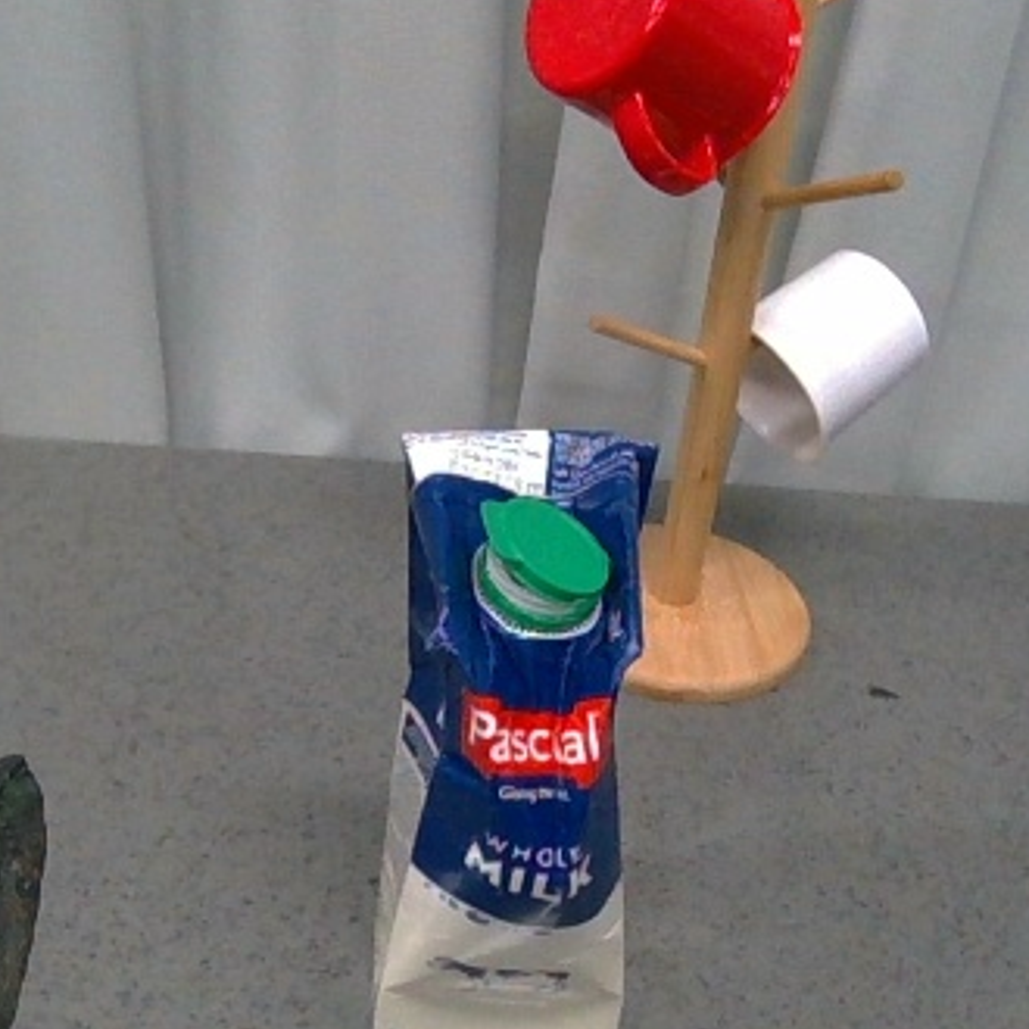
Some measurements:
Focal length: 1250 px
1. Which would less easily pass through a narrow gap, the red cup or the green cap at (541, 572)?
the red cup
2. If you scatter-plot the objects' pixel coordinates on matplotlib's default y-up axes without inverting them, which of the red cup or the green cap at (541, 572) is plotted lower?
the red cup
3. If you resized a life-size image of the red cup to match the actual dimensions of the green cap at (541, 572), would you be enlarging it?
no
